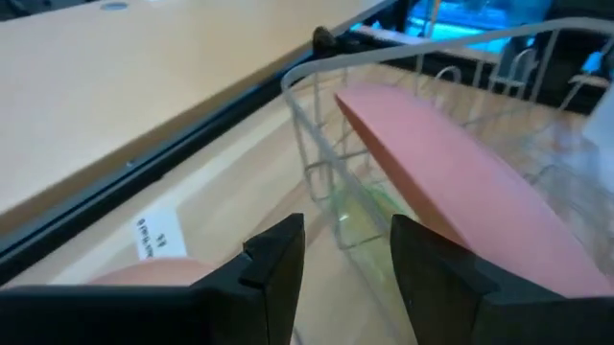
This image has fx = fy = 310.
closest to cam between the surface at (484, 128) and the surface at (291, 279)? The surface at (291, 279).
closest to cam between the surface at (559, 213) and the surface at (339, 134)? The surface at (559, 213).
closest to cam between the surface at (129, 107) and the surface at (485, 264)? The surface at (485, 264).
Quick sanity check: the surface at (77, 185) more than 20 cm out from the camera? Yes.
Distance of the surface at (291, 279) relative to the surface at (484, 128)? 44.4 cm.
Measure the surface at (129, 107) to the surface at (559, 213), straight line. 59.5 cm.
